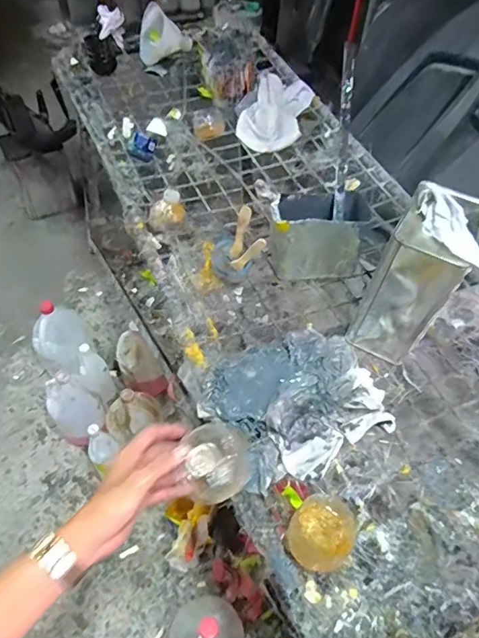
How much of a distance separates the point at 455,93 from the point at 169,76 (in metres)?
0.96

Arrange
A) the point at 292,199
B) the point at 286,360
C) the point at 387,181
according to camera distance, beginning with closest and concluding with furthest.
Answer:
the point at 286,360 < the point at 292,199 < the point at 387,181

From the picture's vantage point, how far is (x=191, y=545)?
1113 mm

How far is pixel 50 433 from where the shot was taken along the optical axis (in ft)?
4.71

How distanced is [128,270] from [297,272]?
1120mm

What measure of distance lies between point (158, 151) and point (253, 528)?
0.88 metres

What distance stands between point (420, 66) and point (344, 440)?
1472 mm

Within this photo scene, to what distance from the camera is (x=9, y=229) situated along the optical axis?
2015mm

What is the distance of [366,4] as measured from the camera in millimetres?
2119

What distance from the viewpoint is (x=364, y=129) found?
1.82m

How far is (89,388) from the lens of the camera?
1.34 metres

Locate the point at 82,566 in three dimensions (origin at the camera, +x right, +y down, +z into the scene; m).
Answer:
(-0.148, 0.234, 0.447)

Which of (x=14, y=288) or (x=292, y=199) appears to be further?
(x=14, y=288)

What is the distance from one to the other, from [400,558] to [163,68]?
1.28 m

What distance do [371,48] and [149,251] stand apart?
130.5 cm

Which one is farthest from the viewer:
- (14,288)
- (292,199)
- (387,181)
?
(14,288)

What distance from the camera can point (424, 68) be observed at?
64.19 inches

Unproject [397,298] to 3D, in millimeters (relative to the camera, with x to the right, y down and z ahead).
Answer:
(261, -33, 783)

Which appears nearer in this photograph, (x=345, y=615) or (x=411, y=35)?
(x=345, y=615)

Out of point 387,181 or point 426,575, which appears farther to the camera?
point 387,181

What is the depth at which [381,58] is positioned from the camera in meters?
1.70

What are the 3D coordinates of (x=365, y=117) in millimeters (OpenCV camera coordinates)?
(479, -766, 1802)

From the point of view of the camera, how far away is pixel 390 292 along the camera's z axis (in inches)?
30.73
